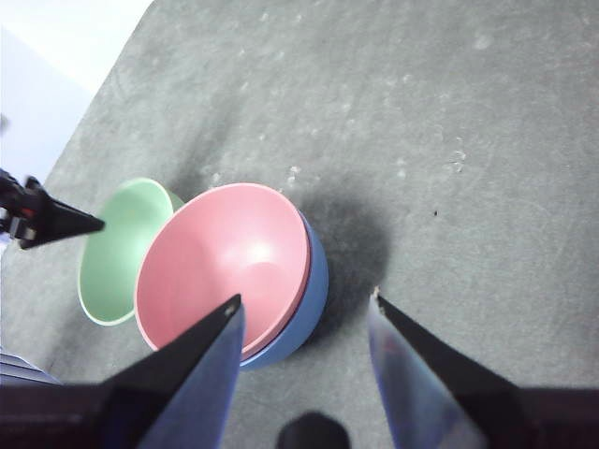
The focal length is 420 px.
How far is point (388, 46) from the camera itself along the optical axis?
1.565 feet

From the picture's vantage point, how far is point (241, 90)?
23.36 inches

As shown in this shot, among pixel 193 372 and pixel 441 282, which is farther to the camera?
pixel 441 282

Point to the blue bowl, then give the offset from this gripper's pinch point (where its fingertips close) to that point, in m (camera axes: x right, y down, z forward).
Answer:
[309, 296], offset (0.002, 0.028, 0.176)

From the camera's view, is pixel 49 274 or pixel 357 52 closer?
pixel 357 52

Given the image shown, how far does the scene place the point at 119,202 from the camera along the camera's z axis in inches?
18.51

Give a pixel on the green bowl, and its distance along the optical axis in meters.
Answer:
(117,248), 0.481 meters

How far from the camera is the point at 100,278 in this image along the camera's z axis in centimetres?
45.3

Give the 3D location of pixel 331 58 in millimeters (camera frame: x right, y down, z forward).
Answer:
(30, -203, 521)

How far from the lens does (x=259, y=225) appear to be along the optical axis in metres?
0.39

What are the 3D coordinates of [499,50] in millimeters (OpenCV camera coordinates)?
(179, -160, 394)

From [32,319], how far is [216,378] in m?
0.64

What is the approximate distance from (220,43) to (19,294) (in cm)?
50.8

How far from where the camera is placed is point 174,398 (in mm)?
77

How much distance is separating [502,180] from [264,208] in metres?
0.20

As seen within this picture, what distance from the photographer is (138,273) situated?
35.1cm

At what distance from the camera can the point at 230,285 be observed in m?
0.40

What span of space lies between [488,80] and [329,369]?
29.1 cm

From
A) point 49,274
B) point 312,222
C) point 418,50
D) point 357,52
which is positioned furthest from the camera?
point 49,274
